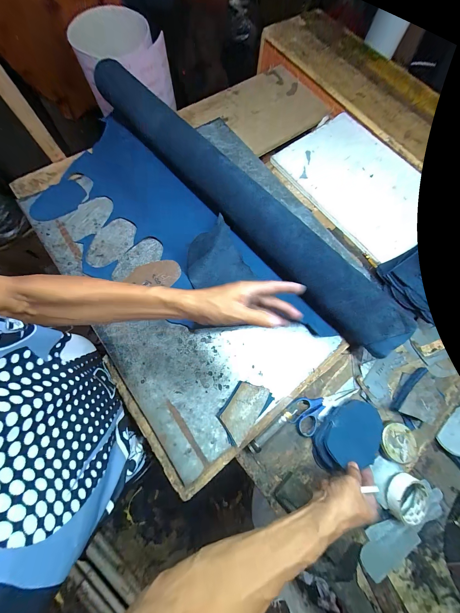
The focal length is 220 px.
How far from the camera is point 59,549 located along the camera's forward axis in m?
0.188

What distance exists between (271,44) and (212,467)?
4.107 ft

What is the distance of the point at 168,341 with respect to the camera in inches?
18.65

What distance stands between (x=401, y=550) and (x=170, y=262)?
2.532ft

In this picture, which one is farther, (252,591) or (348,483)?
(348,483)

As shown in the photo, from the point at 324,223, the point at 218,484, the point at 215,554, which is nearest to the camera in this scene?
the point at 215,554

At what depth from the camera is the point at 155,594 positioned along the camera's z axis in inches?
9.60

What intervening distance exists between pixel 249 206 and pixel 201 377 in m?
0.410

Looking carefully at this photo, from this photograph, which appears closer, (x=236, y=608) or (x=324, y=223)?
(x=236, y=608)

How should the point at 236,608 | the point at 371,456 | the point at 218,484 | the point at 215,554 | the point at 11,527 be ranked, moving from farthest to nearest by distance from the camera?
the point at 218,484, the point at 371,456, the point at 215,554, the point at 236,608, the point at 11,527

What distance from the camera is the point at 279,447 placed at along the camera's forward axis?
0.454m

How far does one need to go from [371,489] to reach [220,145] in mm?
883

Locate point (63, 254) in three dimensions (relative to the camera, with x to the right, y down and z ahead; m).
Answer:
(-0.400, -0.125, 0.518)

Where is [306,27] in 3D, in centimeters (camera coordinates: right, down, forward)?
(24.2, -87.8, 67.8)

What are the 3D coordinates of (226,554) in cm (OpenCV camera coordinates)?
(-0.4, 32.2, 28.0)

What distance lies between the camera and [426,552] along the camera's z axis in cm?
43.2

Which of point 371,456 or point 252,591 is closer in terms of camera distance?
point 252,591

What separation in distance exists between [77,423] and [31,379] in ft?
0.274

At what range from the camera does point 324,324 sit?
511 mm

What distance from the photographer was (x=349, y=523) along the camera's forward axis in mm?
315

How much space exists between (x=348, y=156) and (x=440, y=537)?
943 mm

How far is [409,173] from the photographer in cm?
62.0

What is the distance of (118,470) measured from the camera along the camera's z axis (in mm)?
341
